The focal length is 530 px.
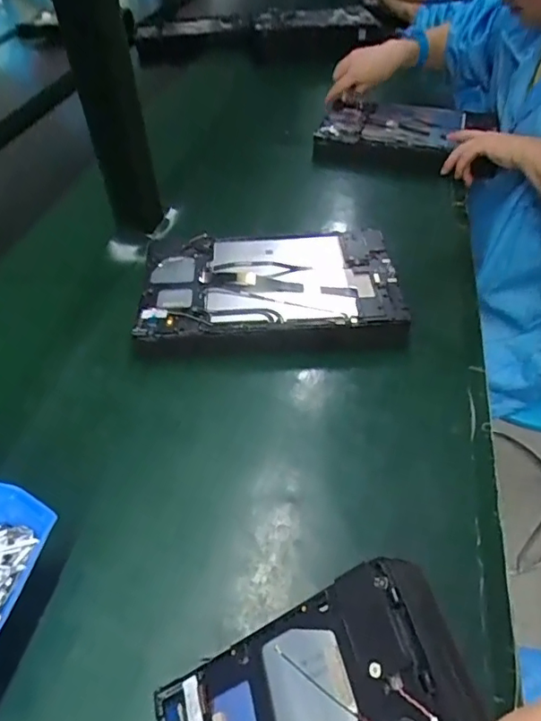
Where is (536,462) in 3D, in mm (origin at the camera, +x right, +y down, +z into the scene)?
(610, 236, 1215)

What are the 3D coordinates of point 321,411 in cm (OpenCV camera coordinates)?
(4.0, 4.1, 42.0)

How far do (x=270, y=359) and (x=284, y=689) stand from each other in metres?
0.27

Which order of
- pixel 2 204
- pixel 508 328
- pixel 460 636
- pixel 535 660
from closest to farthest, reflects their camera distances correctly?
pixel 460 636 → pixel 535 660 → pixel 508 328 → pixel 2 204

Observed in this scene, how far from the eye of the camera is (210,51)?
105.2cm

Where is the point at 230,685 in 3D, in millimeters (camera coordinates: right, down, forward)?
(-18, 149, 242)

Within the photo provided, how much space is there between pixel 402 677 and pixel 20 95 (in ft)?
5.13

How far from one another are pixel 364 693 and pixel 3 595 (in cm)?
21.9

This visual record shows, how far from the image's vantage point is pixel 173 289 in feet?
1.64

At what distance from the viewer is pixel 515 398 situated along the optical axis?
0.76m

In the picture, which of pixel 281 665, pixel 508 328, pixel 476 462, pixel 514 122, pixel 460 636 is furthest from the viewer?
pixel 508 328

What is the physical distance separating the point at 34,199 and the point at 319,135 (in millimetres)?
480

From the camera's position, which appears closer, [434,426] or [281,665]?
[281,665]

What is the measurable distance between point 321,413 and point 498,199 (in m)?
0.42

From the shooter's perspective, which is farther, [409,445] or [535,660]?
[535,660]

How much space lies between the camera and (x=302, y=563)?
33.8 cm

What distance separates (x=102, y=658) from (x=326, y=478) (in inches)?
7.04

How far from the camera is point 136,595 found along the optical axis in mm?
326

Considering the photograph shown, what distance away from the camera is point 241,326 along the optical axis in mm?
460

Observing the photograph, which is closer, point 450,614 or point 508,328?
point 450,614

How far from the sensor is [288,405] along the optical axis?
424 mm

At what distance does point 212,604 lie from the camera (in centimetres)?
32.3

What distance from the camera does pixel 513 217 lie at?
65.4cm
